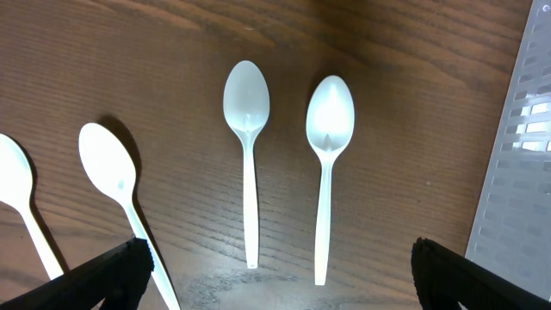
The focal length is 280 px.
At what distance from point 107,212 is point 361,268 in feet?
0.716

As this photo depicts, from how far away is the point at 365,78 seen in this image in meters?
0.230

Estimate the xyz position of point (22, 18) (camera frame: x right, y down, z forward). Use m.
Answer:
(-0.211, -0.114, 0.230)

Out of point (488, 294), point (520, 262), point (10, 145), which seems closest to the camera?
point (488, 294)

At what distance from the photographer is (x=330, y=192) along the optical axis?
0.231 metres

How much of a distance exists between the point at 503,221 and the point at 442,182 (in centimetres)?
4.8

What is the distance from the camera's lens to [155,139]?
0.232 metres

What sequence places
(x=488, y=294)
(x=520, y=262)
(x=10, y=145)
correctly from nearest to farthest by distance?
(x=488, y=294)
(x=520, y=262)
(x=10, y=145)

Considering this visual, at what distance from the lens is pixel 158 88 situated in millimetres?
231

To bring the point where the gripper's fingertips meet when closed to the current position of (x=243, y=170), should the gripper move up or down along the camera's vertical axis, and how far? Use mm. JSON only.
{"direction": "up", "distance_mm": 22}

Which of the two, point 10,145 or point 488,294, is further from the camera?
point 10,145

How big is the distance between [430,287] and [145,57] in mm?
246

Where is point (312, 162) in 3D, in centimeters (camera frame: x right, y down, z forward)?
(2.9, 0.5, 23.1)

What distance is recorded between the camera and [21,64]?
23.1 cm

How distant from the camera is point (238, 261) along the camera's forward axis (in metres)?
0.233

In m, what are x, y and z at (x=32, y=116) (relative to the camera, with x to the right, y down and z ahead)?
(-0.205, -0.033, 0.232)

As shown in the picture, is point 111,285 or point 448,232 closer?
point 111,285

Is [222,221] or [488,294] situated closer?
[488,294]

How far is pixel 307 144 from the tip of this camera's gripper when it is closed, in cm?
14.5

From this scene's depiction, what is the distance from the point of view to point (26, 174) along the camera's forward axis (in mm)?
229

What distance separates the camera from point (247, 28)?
0.229m

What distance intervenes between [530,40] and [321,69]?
0.167 meters

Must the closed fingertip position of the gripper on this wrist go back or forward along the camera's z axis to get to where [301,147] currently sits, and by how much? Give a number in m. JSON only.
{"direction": "forward", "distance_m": 0.136}

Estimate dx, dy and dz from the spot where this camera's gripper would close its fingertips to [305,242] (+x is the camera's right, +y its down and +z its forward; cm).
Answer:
(2.4, 3.8, 13.7)

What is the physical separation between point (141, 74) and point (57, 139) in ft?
0.296

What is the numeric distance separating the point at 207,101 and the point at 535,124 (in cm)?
24.7

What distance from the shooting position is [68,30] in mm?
230
